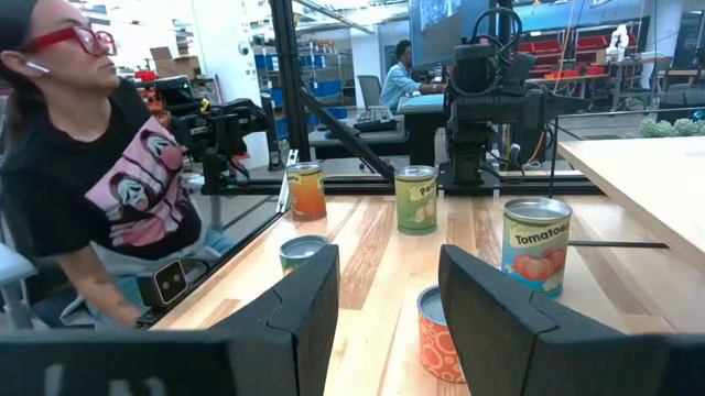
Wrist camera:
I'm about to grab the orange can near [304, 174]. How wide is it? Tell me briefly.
Approximately 60 mm.
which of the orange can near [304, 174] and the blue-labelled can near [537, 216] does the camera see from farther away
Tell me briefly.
That would be the orange can.
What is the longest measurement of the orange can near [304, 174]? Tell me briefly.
It comes to about 110 mm.
